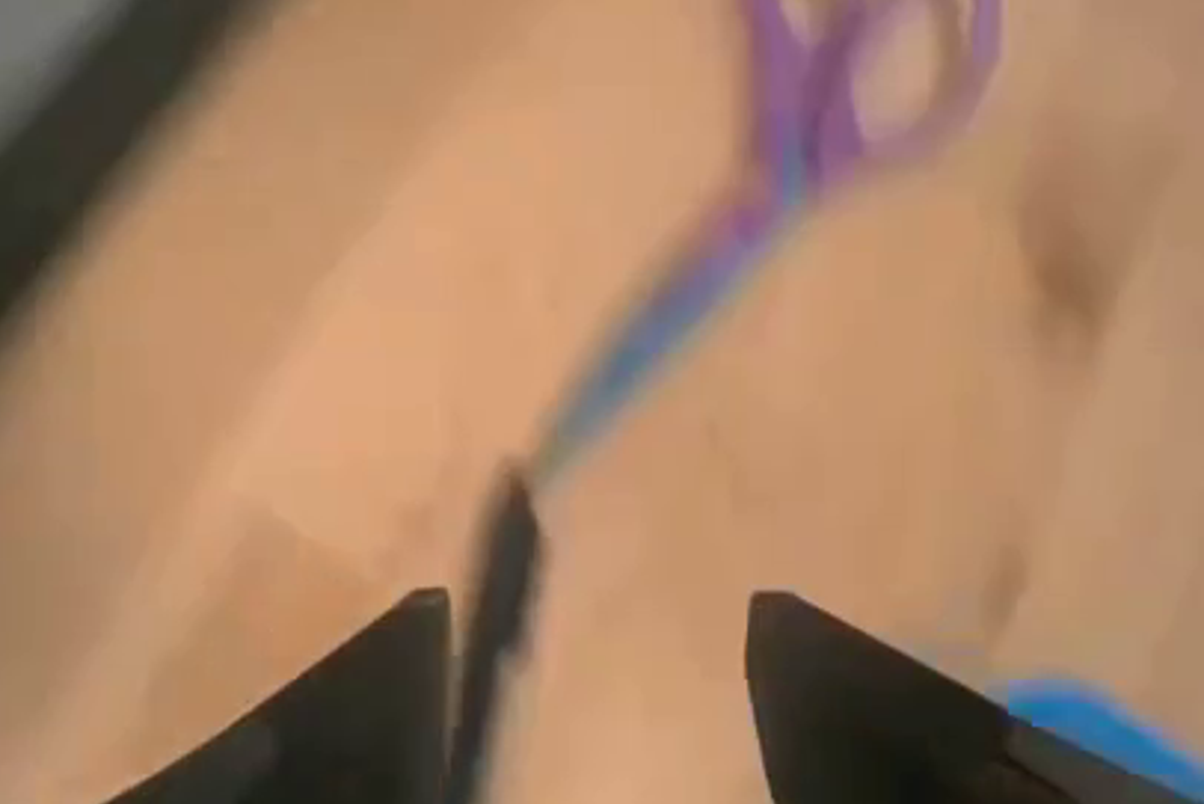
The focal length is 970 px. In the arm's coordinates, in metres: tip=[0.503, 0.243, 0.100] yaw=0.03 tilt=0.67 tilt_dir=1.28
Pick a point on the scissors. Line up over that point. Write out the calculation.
Scissors: at (822, 87)
Where the gripper would land: (432, 713)
Gap right in the picture: about 0.100 m
Gap up in the picture: about 0.166 m
Picture right, in the arm's axes = (cos(yaw), sin(yaw)) = (cos(0.03), sin(0.03)) = (1.000, 0.030)
Picture up, in the arm's axes = (-sin(yaw), cos(yaw)) = (-0.030, 1.000)
Move = gap right * picture right + gap up * picture up = 0.100 * (1.000, 0.030) + 0.166 * (-0.030, 1.000) = (0.095, 0.169) m
Target = tip + move = (0.503, 0.243) + (0.095, 0.169) = (0.598, 0.412) m
Distance to move = sqrt(0.095^2 + 0.169^2) = 0.194 m
Lined up before moving (within 0.02 m)? 0.194 >= 0.02, so no
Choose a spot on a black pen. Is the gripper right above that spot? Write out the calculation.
Black pen: at (496, 609)
Where the gripper would land: (432, 713)
Gap right in the picture: about 0.014 m
Gap up in the picture: about 0.023 m
Picture right, in the arm's axes = (cos(yaw), sin(yaw)) = (cos(0.03), sin(0.03)) = (1.000, 0.030)
Picture up, in the arm's axes = (-sin(yaw), cos(yaw)) = (-0.030, 1.000)
Move = gap right * picture right + gap up * picture up = 0.014 * (1.000, 0.030) + 0.023 * (-0.030, 1.000) = (0.013, 0.023) m
Target = tip + move = (0.503, 0.243) + (0.013, 0.023) = (0.516, 0.266) m
Distance to move = sqrt(0.013^2 + 0.023^2) = 0.026 m
Lined up (within 0.02 m)? 0.026 >= 0.02, so no
